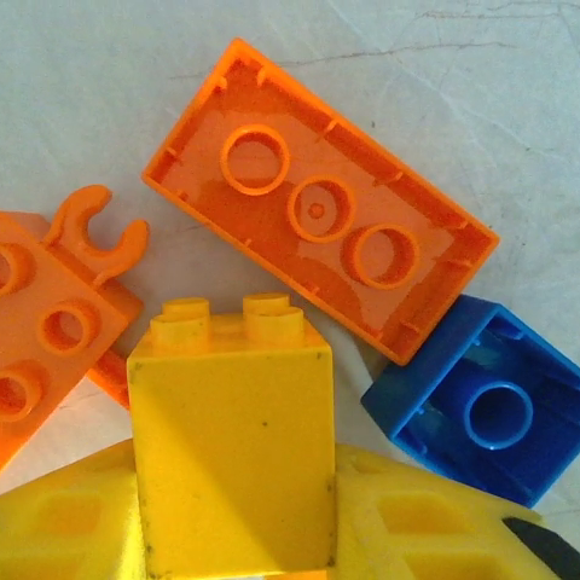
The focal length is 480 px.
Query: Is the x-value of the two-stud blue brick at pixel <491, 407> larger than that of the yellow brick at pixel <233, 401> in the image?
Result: yes
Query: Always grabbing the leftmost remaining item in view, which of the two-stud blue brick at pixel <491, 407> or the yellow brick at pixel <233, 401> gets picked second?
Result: the two-stud blue brick
